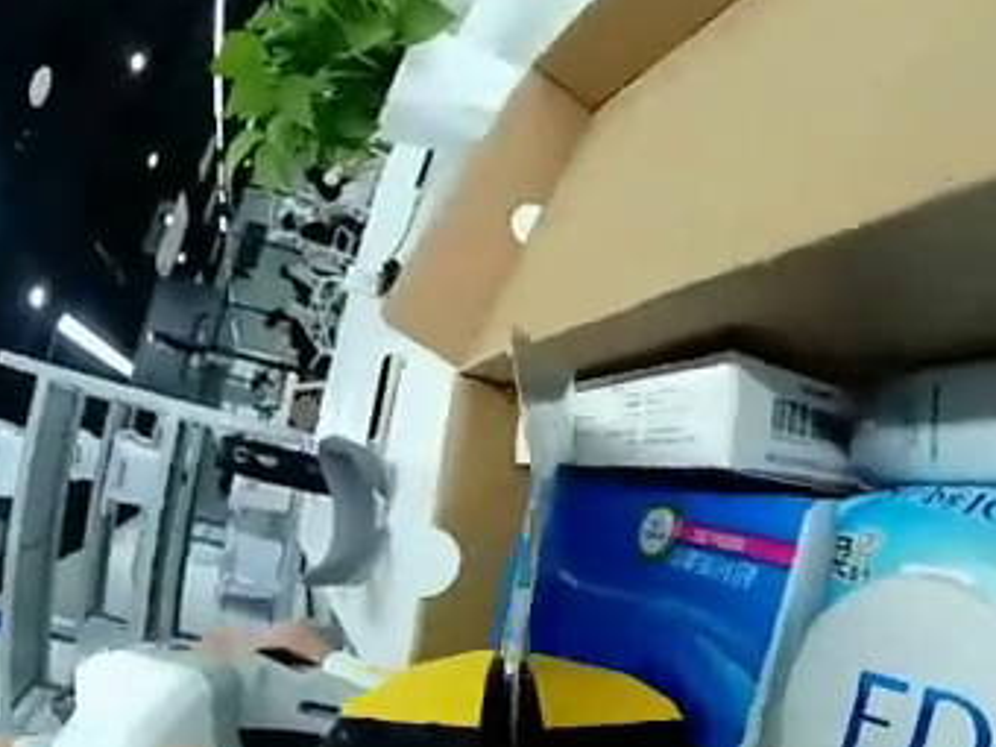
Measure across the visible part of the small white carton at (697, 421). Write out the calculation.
Physical size ~ 2.7 cm
Edge pixels: (693, 471), (703, 360)
Apparent size = sqrt((703 - 693)**2 + (471 - 360)**2) = 111 px
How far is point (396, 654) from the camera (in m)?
0.52
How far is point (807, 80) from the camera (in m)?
0.12
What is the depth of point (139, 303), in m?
3.98
